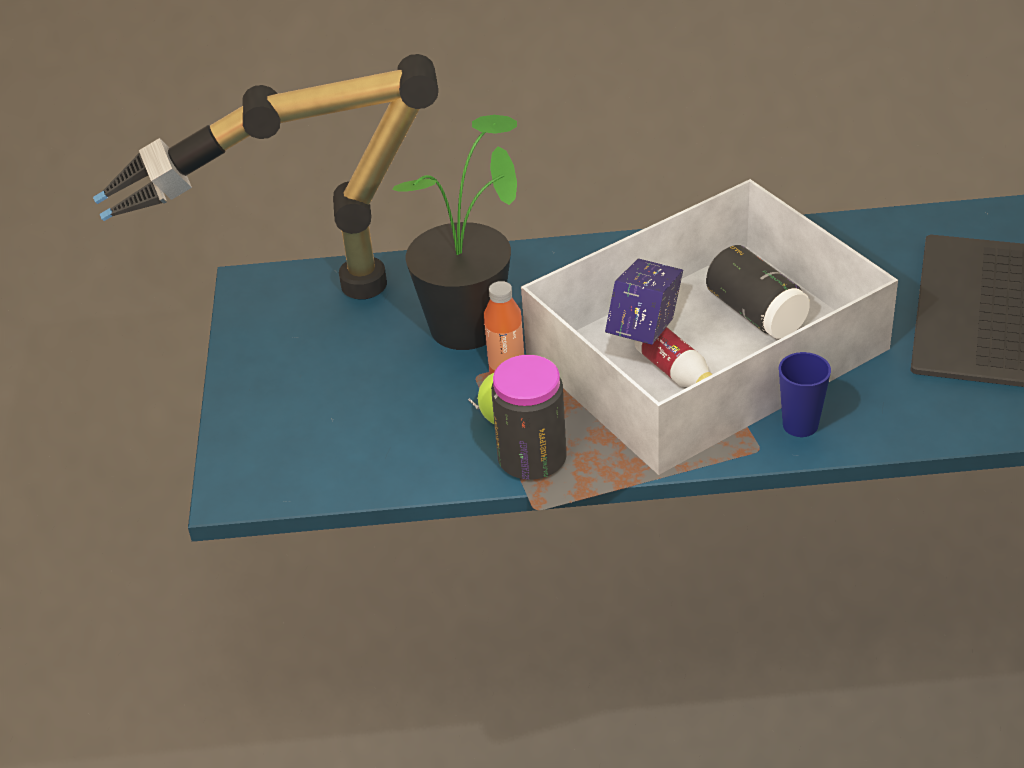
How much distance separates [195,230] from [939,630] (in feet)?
6.303

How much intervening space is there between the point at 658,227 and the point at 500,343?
29.1 cm

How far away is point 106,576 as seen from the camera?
2961mm

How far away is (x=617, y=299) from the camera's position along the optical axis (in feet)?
6.987

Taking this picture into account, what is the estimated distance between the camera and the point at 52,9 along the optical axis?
4.587m

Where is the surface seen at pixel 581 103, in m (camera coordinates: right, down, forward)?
(0.173, -0.698, 4.050)

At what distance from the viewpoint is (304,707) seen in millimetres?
2713

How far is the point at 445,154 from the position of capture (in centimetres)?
391.8

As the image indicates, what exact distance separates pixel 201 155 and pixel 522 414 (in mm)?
605

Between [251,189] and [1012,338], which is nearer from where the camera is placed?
[1012,338]

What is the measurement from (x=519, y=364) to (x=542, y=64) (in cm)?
230.7

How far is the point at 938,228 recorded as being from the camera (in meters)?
2.429

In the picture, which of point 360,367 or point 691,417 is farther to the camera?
point 360,367

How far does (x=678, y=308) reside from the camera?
232.2cm

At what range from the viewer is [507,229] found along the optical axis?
12.062 feet

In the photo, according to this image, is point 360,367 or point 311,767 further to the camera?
point 311,767

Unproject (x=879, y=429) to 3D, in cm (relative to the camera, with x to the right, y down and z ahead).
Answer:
(47.8, 5.9, 211.8)
